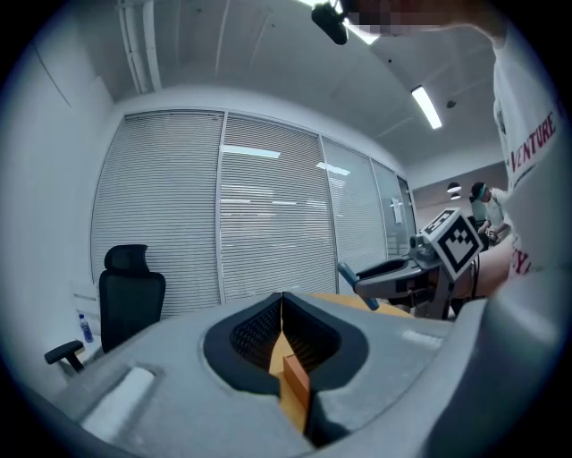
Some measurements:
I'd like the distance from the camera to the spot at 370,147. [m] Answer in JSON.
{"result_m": 2.043}
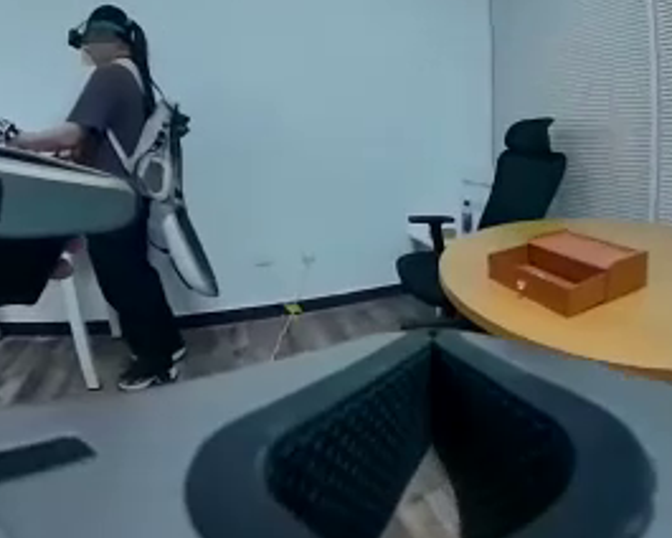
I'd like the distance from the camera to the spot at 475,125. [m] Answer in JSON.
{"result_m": 2.251}
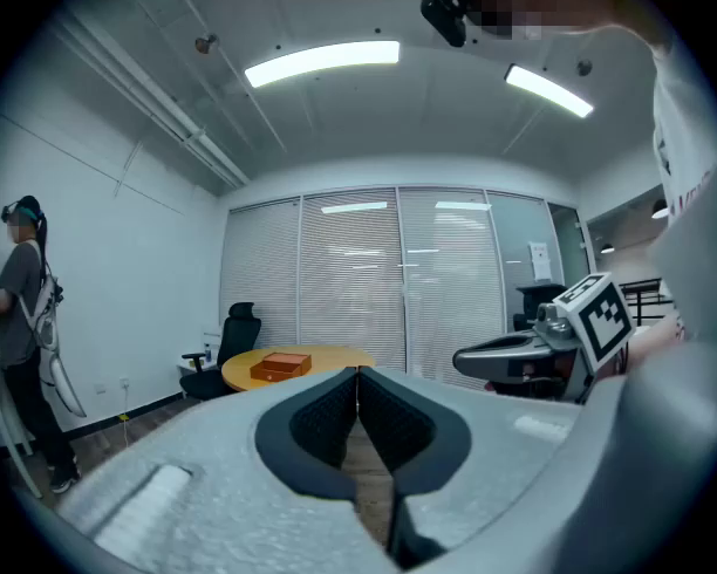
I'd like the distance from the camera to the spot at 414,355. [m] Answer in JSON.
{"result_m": 1.650}
